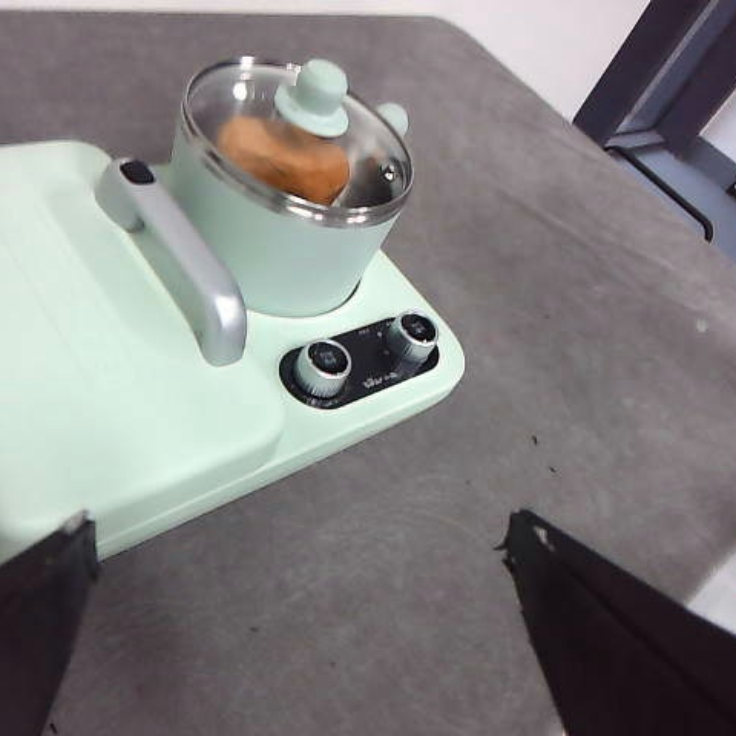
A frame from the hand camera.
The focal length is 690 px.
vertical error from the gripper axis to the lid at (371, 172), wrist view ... up 31 mm
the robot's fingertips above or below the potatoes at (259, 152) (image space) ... below
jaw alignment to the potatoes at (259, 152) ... left 28 mm and up 45 mm
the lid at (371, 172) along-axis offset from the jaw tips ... 378 mm
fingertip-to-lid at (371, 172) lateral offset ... right 45 mm
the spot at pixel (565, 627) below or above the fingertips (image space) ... below
